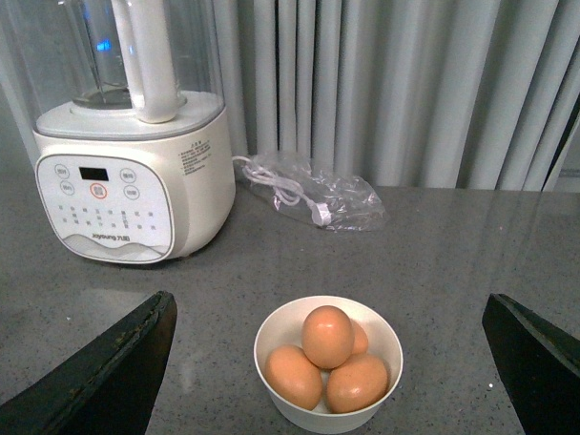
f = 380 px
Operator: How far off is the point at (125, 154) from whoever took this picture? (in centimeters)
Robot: 37.1 cm
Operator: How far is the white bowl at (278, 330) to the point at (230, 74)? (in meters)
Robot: 0.402 m
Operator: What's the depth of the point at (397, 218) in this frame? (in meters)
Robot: 0.577 m
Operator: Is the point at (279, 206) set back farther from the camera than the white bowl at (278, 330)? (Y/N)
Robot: Y
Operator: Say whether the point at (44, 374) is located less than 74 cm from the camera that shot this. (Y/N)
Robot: Y
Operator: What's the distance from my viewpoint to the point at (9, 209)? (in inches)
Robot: 23.6 in
